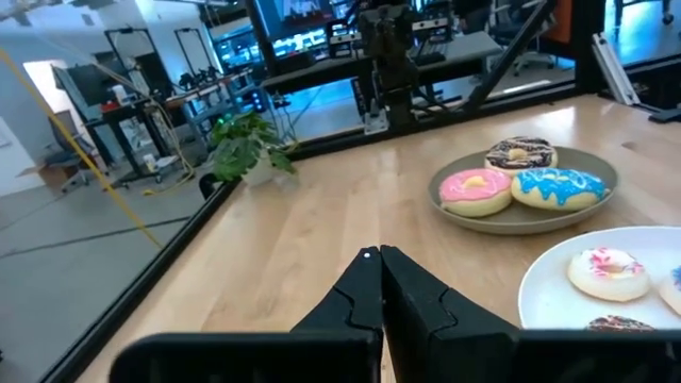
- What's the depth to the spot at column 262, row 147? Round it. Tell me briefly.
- 0.65 m or so.
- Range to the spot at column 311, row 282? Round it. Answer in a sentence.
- The depth is 0.37 m.
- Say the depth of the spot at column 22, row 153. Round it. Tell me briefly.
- 4.14 m, roughly.
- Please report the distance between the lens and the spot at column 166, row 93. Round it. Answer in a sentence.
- The depth is 3.78 m.
